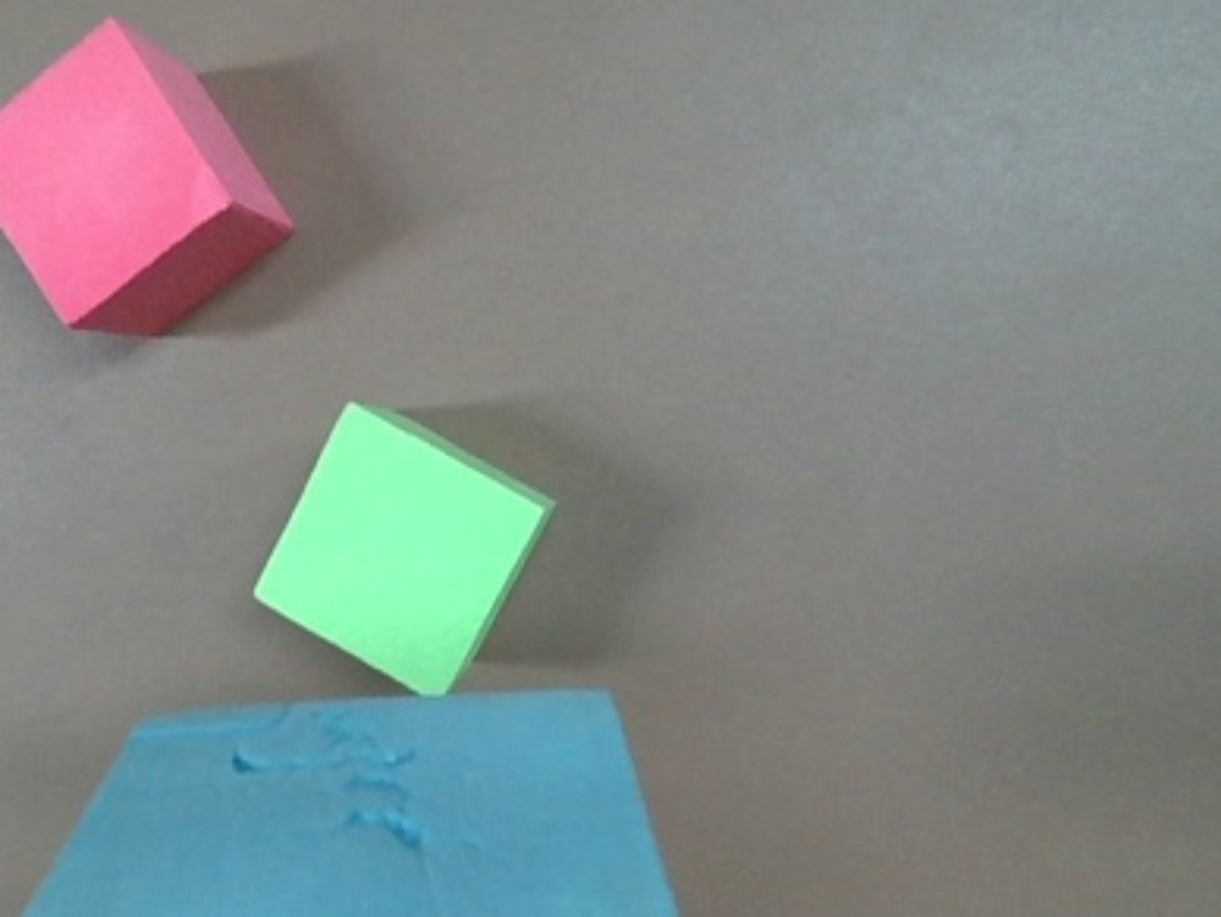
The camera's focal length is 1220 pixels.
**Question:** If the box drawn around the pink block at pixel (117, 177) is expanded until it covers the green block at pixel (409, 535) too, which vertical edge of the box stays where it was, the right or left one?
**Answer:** Left

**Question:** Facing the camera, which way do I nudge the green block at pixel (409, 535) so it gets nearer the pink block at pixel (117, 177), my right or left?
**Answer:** Right

